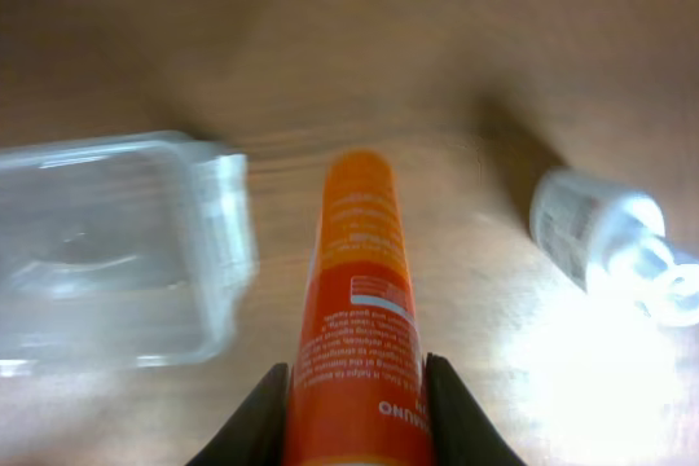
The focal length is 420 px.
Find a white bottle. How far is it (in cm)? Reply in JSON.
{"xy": [597, 221], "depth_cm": 21.2}
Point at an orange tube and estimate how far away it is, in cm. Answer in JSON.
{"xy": [359, 418], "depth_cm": 7.0}
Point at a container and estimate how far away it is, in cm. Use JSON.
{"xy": [93, 263], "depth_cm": 35.0}
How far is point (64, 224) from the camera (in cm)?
34.3
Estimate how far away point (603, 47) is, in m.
0.27
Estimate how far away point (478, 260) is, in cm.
31.5
